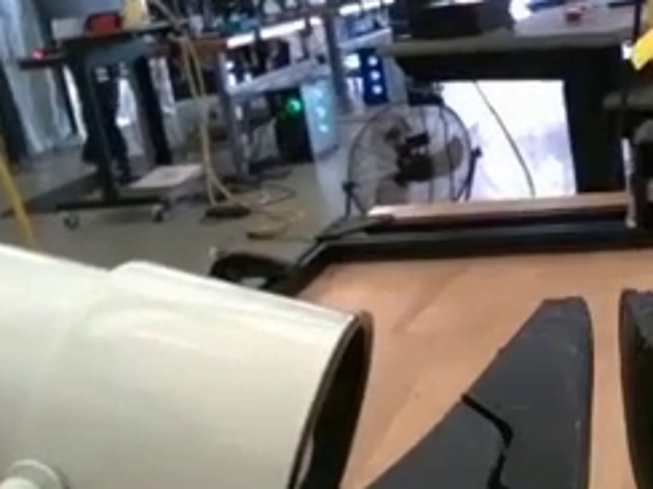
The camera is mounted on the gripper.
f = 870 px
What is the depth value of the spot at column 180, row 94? 4767 millimeters
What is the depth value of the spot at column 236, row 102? 4641 millimeters
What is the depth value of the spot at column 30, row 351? 335 millimeters
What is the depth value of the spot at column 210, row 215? 4205 millimeters
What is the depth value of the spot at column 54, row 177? 5152 millimeters
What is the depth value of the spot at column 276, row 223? 3886 millimeters
